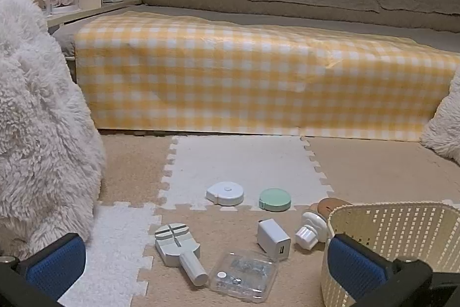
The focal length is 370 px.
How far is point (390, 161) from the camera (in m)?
0.716
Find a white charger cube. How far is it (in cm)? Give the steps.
Position in the image: (271, 237)
Endpoints: (258, 222), (288, 257)
Size in the image = √((288 − 258)² + (257 − 222)²) = 46 px
True size ≈ 6.0 cm
Distance from the camera = focal length × true size / size in the image = 370 × 6.0 / 46 = 48.3 cm
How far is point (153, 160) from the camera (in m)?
0.710
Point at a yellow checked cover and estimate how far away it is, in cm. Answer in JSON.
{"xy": [159, 72], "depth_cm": 76.6}
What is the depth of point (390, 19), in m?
1.709
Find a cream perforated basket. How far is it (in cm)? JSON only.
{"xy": [449, 239], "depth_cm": 38.3}
